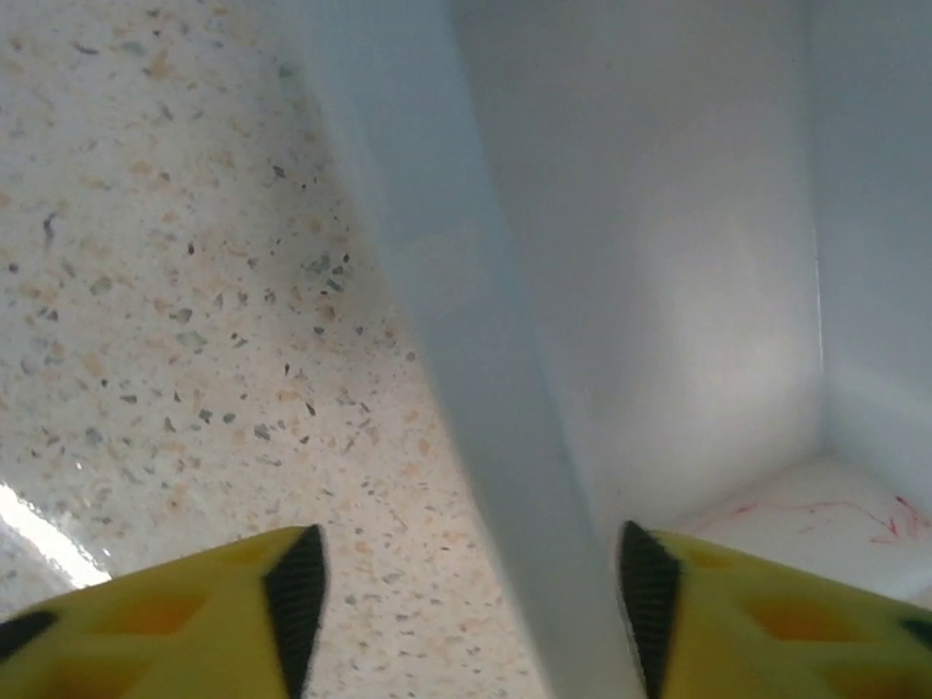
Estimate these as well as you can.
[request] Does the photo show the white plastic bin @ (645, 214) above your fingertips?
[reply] Yes.
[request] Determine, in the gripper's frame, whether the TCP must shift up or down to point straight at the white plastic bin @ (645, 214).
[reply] You'd move up.
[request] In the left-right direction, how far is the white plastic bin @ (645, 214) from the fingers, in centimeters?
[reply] From here, 4.1 cm right.
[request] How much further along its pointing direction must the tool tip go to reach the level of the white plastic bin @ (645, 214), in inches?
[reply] About 2.7 in along the axis.
